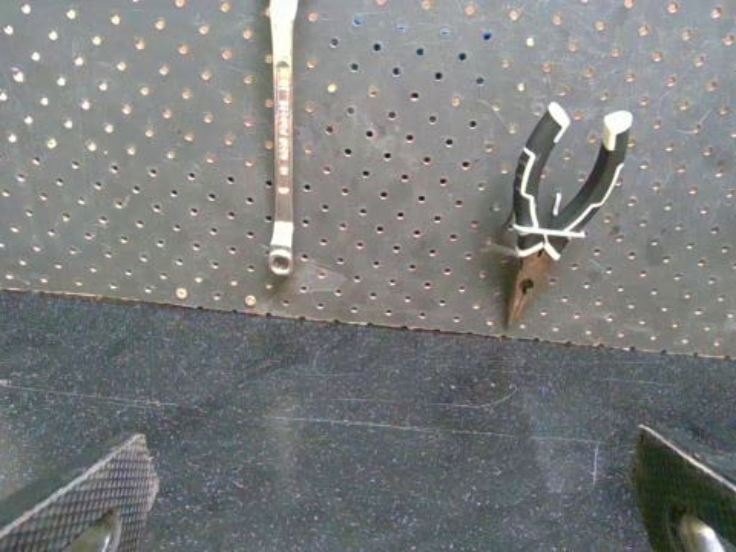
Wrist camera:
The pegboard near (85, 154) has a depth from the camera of 32.5 cm.
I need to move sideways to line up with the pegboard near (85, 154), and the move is 21.1 cm left.
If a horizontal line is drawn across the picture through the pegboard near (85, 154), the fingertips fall below it.
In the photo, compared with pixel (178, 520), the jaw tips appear higher.
